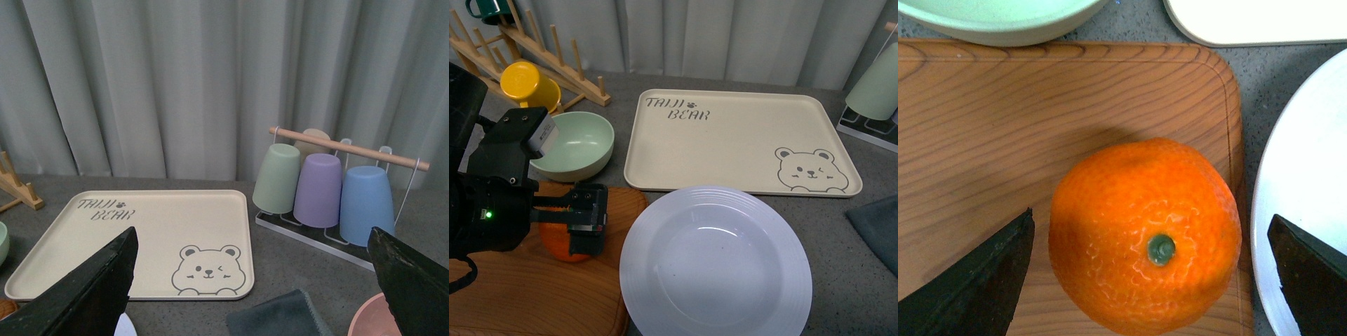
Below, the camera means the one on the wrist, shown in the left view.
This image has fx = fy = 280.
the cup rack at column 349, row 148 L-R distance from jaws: Right by 18.8 centimeters
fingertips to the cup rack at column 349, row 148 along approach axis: 32.4 centimeters
